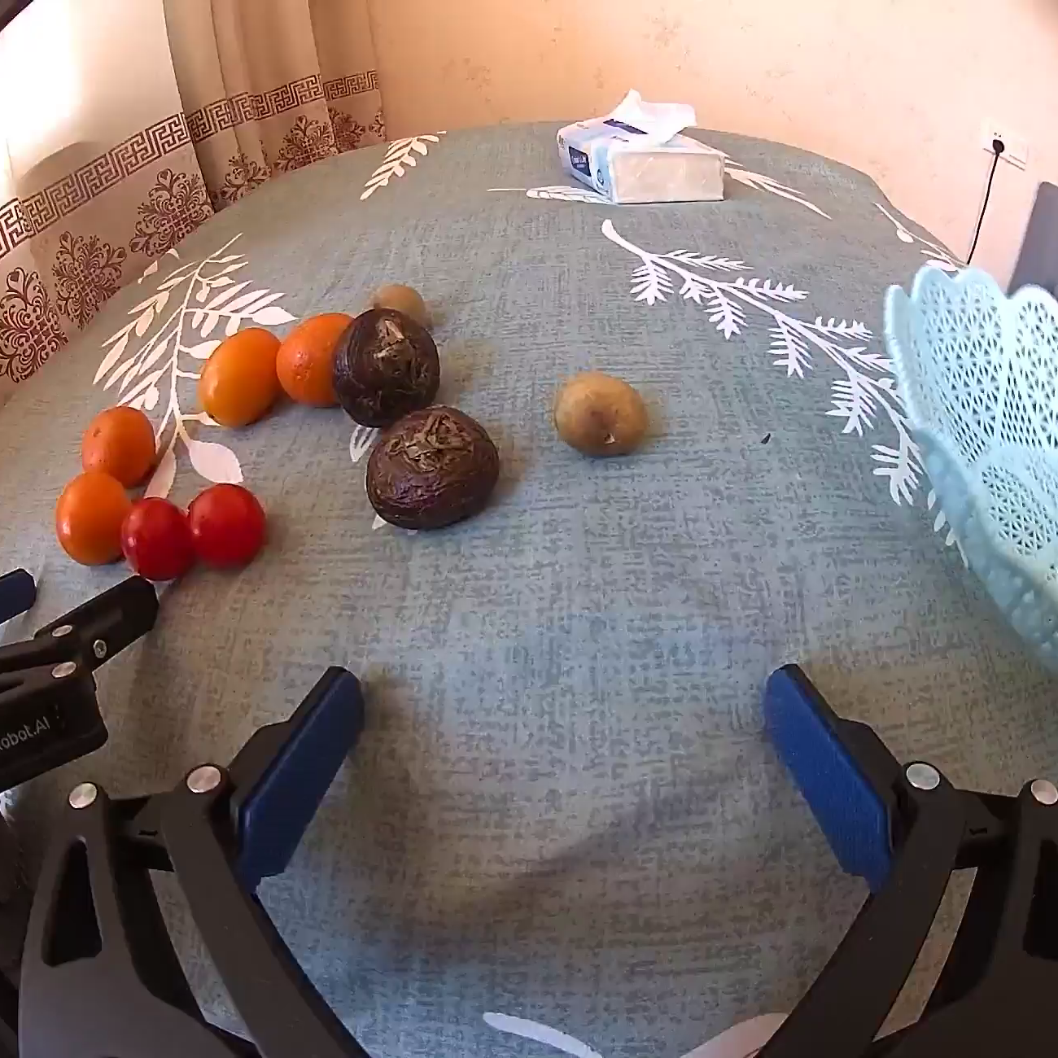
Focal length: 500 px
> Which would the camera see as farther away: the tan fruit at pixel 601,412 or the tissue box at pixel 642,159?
the tissue box
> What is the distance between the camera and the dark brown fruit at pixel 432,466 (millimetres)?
about 131 mm
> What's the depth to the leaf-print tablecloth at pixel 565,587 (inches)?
about 5.0 in
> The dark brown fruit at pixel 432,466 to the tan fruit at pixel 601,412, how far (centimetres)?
about 5.0 cm
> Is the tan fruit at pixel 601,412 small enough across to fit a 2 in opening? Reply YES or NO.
YES
